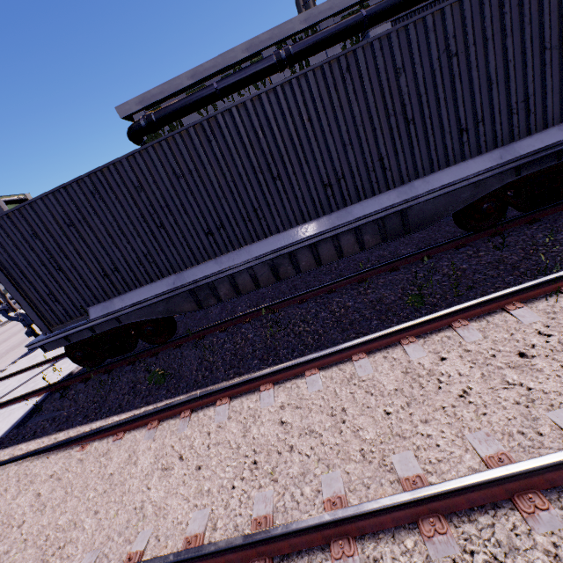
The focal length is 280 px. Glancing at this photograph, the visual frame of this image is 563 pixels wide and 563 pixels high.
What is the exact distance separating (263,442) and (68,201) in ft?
18.6

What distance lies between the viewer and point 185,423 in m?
4.27

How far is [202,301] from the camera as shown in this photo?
6199 mm

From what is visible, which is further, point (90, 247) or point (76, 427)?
point (90, 247)

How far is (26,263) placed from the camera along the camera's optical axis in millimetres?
5988

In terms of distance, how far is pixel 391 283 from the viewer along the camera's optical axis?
5.71 m

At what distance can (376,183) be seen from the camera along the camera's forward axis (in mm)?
5309

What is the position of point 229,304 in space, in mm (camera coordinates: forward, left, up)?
(8062, 1499, -668)

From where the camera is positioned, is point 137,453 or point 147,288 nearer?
point 137,453

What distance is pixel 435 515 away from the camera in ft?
7.16

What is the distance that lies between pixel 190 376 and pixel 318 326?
2739mm

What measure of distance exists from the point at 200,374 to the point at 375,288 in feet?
12.8

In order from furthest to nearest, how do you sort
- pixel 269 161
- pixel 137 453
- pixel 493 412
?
pixel 269 161
pixel 137 453
pixel 493 412

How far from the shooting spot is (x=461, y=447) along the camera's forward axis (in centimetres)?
260

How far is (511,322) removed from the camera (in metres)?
3.66

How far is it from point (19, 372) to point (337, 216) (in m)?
11.9

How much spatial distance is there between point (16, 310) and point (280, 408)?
13.7 metres

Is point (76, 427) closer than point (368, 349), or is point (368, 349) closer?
point (368, 349)

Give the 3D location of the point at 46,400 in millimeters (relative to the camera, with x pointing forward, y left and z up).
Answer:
(7199, 6018, -3048)

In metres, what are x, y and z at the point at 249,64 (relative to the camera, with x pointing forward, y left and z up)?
(19.33, 2.20, 14.89)

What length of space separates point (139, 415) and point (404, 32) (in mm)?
7482

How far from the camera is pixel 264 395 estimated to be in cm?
414

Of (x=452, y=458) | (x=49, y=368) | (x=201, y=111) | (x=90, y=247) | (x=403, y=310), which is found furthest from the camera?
(x=201, y=111)
